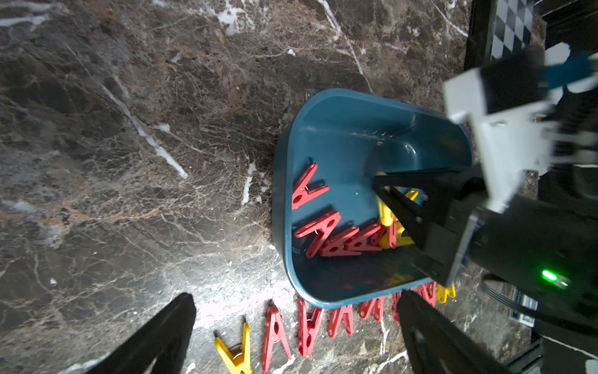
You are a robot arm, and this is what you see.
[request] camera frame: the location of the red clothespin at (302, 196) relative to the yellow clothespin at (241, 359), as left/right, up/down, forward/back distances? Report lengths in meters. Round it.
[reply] 0.06 to the right, 0.14 up, 0.02 forward
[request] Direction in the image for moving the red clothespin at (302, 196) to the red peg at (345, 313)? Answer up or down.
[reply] down
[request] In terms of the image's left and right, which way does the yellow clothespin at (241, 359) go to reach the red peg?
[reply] right
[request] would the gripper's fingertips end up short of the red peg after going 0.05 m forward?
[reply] yep
